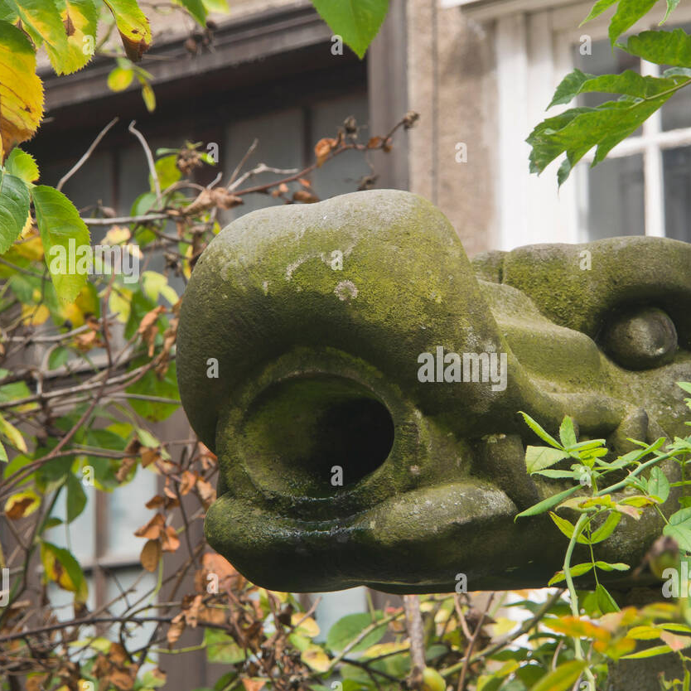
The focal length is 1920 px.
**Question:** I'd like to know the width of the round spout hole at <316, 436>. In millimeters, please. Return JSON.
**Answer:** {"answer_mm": 94}

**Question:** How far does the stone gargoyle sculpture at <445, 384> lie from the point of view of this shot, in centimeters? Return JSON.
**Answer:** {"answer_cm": 115.6}

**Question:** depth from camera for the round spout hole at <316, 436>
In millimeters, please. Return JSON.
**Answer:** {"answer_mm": 1210}

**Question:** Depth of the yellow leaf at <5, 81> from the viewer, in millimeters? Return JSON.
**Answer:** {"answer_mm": 1124}

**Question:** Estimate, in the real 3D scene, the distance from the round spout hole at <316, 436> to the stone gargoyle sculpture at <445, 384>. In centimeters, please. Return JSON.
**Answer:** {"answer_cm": 10.3}

